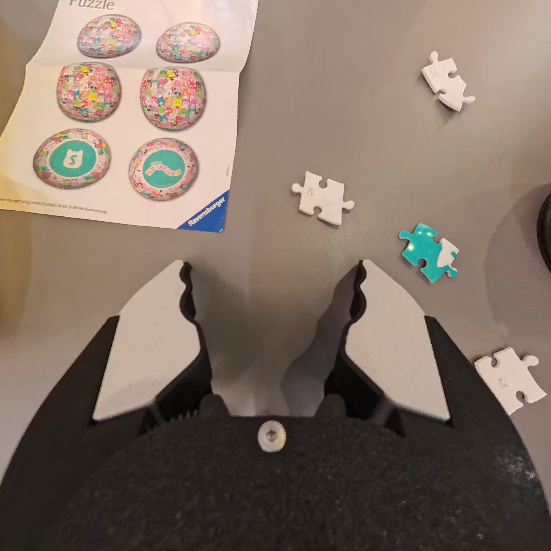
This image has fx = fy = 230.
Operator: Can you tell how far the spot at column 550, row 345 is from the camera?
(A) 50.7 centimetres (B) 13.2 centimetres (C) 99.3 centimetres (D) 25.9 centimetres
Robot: (B) 13.2 centimetres
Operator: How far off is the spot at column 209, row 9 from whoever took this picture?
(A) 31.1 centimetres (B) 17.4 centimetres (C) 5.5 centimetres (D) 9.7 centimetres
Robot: (B) 17.4 centimetres
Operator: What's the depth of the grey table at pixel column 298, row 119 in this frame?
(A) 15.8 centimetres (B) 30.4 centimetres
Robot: (A) 15.8 centimetres
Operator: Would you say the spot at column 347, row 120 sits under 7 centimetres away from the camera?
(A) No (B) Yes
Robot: (A) No
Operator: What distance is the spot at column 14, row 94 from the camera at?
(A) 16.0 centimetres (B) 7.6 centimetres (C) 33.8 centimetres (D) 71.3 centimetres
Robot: (A) 16.0 centimetres
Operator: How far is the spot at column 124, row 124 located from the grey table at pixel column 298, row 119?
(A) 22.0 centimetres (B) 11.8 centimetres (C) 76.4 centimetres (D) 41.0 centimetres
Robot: (B) 11.8 centimetres
